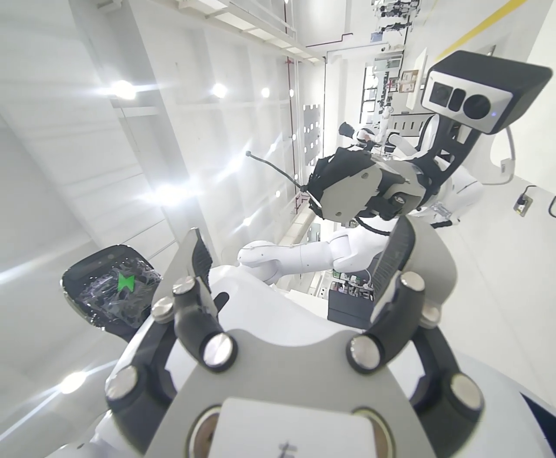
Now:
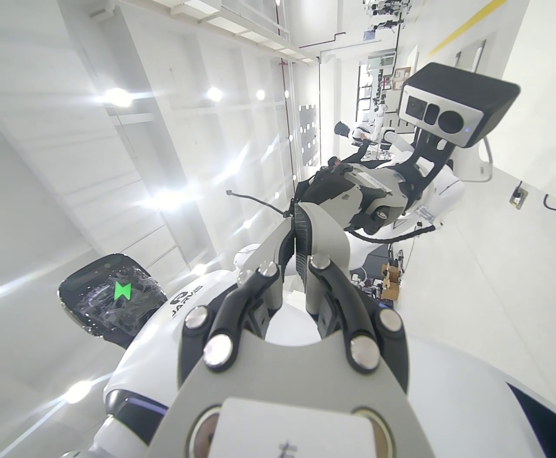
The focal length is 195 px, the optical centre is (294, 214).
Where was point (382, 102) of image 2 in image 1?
[388, 104]
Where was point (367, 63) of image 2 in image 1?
[373, 65]
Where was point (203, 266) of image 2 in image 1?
hidden
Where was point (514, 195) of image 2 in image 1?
[518, 202]
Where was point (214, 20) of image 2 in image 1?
[222, 16]
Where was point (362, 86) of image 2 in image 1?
[367, 88]
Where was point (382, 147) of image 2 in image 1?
[386, 150]
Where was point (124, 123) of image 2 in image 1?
[128, 116]
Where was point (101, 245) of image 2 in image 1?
[101, 237]
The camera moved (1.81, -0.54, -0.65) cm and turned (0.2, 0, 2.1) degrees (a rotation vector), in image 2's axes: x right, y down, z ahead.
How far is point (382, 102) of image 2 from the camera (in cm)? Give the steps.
Match in image 1: (388, 104)
Lens distortion: small
With the camera's turn undone = (388, 104) rotated by (-0.2, 0, -2.1) degrees = (384, 102)
Disparity in x = 384 - 382 = 2 px, too small to triangulate
Depth by eye ≈ 268.0 cm
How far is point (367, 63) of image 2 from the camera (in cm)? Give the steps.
Match in image 1: (373, 65)
Lens distortion: small
With the camera's turn undone = (373, 65) rotated by (-0.2, 0, -2.1) degrees = (367, 63)
Disparity in x = 367 - 367 = 0 px, too small to triangulate
Depth by eye ≈ 557.3 cm
